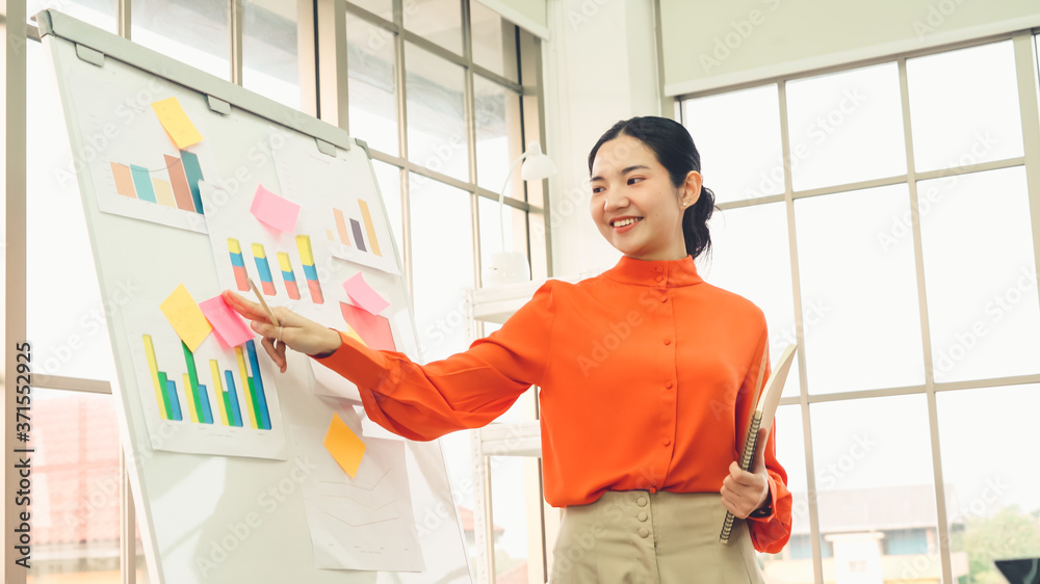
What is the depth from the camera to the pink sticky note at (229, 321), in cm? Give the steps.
Edges: (211, 298), (242, 345)
Real span across the view ≈ 9.0 cm
Span in the image = √((242 - 211)² + (345 - 298)²) = 56 px
Focal length ≈ 970 px
Distance = focal length × real span / span in the image = 970 × 9.0 / 56 = 155.9 cm
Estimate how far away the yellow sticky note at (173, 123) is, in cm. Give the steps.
Edges: (161, 99), (192, 147)
Real span across the view ≈ 9.6 cm
Span in the image = √((192 - 161)² + (147 - 99)²) = 57 px
Distance = focal length × real span / span in the image = 970 × 9.6 / 57 = 163.4 cm
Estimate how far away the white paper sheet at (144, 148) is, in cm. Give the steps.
Edges: (151, 78), (150, 222)
Real span across the view ≈ 22.9 cm
Span in the image = √((151 - 150)² + (222 - 78)²) = 144 px
Distance = focal length × real span / span in the image = 970 × 22.9 / 144 = 154.3 cm
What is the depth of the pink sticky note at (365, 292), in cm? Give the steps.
Edges: (346, 279), (380, 314)
Real span across the view ≈ 9.5 cm
Span in the image = √((380 - 346)² + (314 - 279)²) = 49 px
Distance = focal length × real span / span in the image = 970 × 9.5 / 49 = 188.1 cm
